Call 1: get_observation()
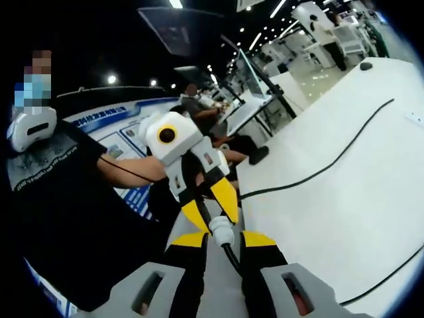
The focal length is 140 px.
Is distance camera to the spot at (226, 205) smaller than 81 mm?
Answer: no
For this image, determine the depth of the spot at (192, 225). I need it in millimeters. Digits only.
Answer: 333
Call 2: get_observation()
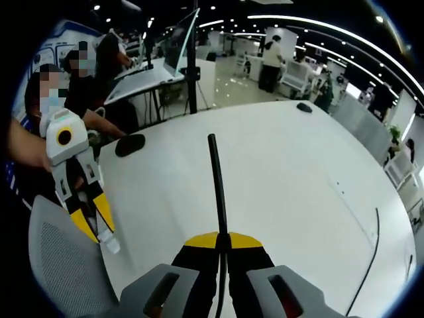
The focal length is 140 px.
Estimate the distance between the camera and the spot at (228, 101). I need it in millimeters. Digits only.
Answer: 2404
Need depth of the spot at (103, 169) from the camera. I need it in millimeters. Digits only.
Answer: 294
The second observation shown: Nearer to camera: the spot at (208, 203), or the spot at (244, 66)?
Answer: spot at (208, 203)
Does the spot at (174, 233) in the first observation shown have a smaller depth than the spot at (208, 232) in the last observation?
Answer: no
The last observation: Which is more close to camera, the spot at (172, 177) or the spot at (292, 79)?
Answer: spot at (172, 177)
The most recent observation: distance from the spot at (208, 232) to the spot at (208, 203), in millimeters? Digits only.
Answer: 57
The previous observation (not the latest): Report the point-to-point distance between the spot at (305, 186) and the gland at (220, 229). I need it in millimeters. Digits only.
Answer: 275
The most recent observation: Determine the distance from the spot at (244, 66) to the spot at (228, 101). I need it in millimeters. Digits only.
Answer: 2295
